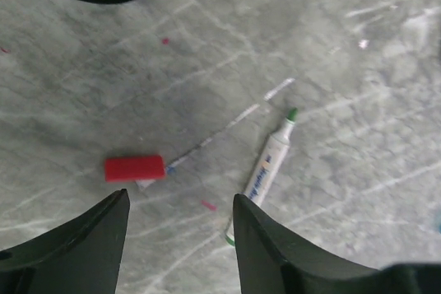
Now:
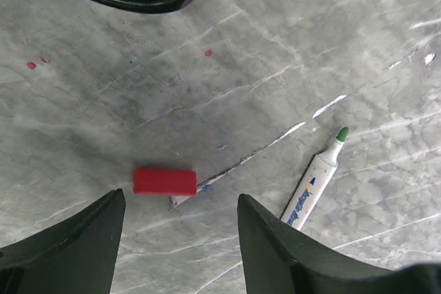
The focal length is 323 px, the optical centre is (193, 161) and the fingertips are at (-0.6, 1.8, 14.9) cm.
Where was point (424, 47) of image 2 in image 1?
[358, 33]
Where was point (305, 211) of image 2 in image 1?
[263, 187]
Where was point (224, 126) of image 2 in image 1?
[183, 110]
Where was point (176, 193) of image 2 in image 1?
[145, 178]
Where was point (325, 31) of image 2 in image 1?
[271, 19]
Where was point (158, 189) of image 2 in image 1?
[128, 175]
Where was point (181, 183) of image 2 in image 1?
[149, 168]
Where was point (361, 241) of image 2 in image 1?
[316, 214]
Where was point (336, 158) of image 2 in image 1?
[288, 137]
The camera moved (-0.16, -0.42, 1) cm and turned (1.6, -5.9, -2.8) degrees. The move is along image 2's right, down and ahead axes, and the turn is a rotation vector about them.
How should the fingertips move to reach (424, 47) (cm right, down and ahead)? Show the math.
In image 1: (358, 33)
Lens distortion: small
Without the rotation = (358, 33) rotated by (-1.6, 5.9, 2.8) degrees = (407, 45)
Parallax in x = 407 − 424 = -17 px
Pixels from centre = 407 − 193 = 214 px
Depth = (focal length × move right − pixels from centre × move ahead) / parallax = (323 × (-0.16) − 214 × 1) / (-17) = (-51.68 − 214) / (-17) = -265.68 / (-17) = 15.6 cm
Right of the camera ≈ 11.3 cm
Down from the camera ≈ -5.6 cm
From the fingertips = (right, down, depth) − fingertips = (11.3, -5.6, 15.6) − (-0.6, 1.8, 14.9) = (11.9, -7.4, 0.7) cm
If I closed now, would that point be between the fingertips? no
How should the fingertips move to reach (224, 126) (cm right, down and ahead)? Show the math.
In image 1: (183, 110)
Lens distortion: small
Without the rotation = (183, 110) rotated by (-1.6, 5.9, 2.8) degrees = (219, 119)
Parallax in y = 119 − 126 = -7 px, too small to triangulate
Depth by eye ≈ 15.2 cm
Right of the camera = (x − centre x) × depth / focal length = (224 − 193) × 15.2 / 323 = 1.5 cm
Down from the camera = (y − centre y) × depth / focal length = (126 − 161) × 15.2 / 323 = -1.6 cm
From the fingertips = (right, down, depth) − fingertips = (1.5, -1.6, 15.2) − (-0.6, 1.8, 14.9) = (2.1, -3.4, 0.3) cm
If I closed now, would that point be between the fingertips? no
